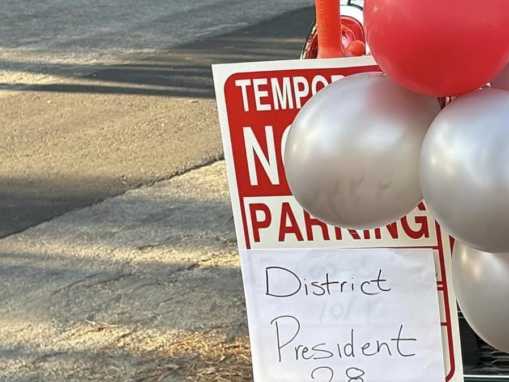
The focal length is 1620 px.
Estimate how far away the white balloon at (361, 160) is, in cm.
270.7
